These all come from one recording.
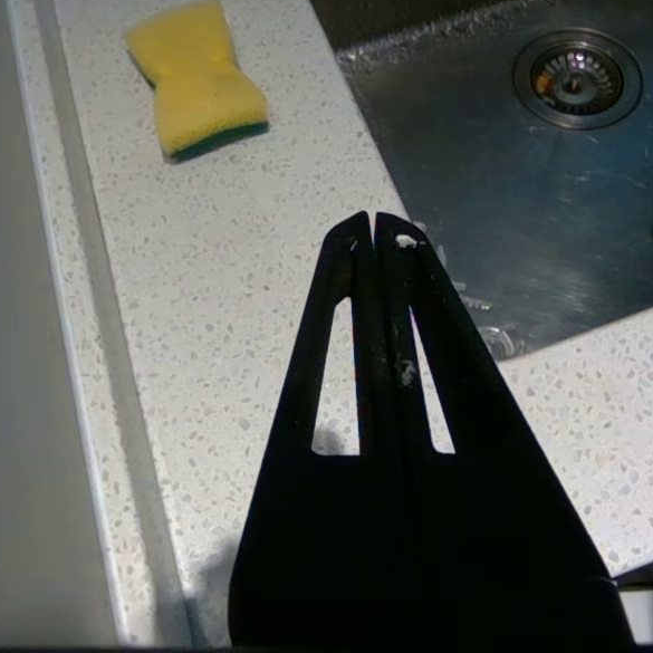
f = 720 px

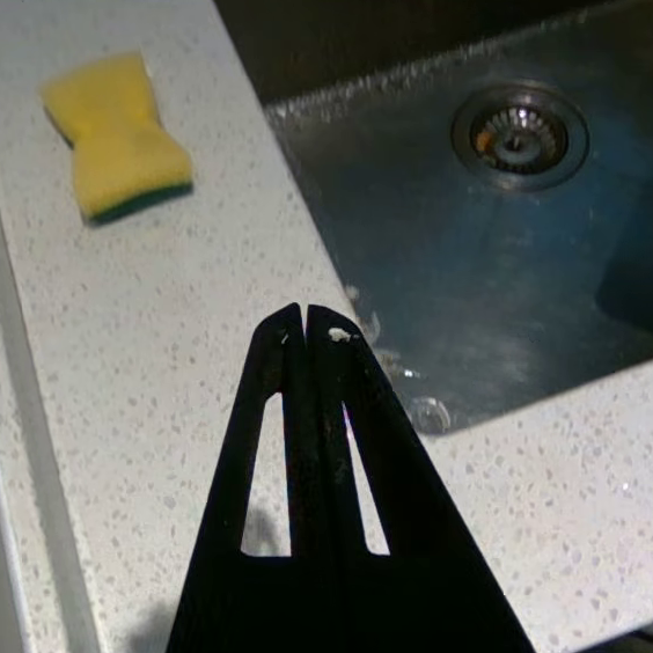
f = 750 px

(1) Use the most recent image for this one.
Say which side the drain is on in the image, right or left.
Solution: right
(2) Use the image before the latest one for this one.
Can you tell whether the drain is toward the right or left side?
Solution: right
